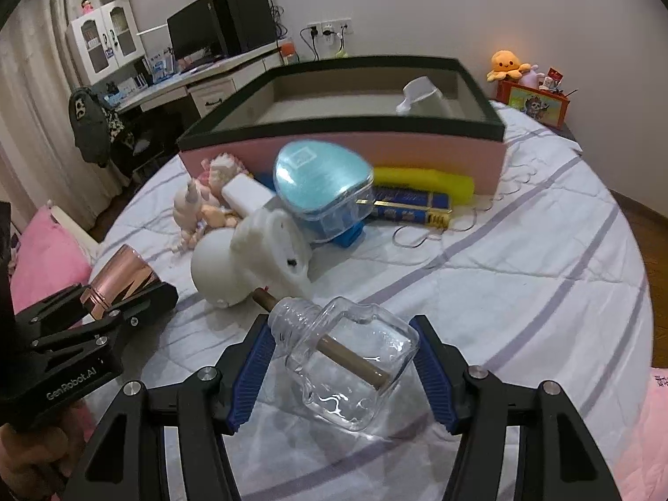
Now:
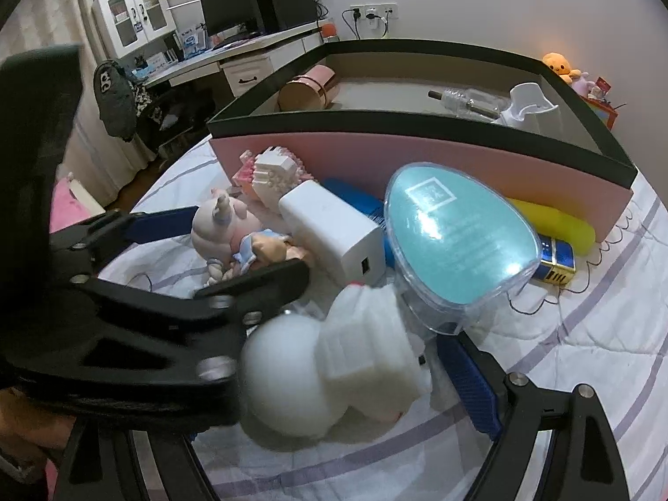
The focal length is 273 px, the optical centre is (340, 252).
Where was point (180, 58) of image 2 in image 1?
[150, 83]
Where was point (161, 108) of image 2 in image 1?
[133, 133]
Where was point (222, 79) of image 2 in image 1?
[189, 102]
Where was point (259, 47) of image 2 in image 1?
[223, 70]
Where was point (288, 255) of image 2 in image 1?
[228, 222]
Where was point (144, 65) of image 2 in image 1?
[115, 91]
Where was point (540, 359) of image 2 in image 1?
[419, 278]
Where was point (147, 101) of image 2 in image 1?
[120, 127]
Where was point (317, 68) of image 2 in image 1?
[261, 92]
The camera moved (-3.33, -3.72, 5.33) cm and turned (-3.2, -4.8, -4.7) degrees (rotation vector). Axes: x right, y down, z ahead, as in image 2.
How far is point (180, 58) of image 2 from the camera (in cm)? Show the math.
Match in image 1: (150, 83)
Lens distortion: too large to triangulate
Depth ~ 153.9 cm
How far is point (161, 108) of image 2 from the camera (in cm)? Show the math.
Match in image 1: (133, 133)
Lens distortion: too large to triangulate
Depth ~ 128.9 cm
